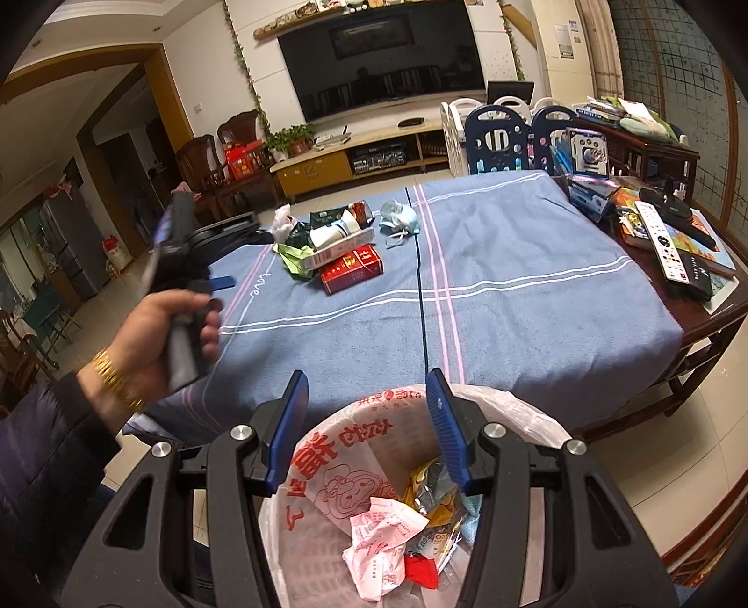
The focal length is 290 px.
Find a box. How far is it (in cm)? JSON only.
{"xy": [359, 264], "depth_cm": 42.2}
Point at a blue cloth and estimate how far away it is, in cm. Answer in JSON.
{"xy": [546, 313], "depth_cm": 28.6}
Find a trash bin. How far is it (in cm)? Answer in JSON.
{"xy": [364, 452], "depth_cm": 26.8}
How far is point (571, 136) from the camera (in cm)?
39.5
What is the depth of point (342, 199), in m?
2.13
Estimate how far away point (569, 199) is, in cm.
44.6
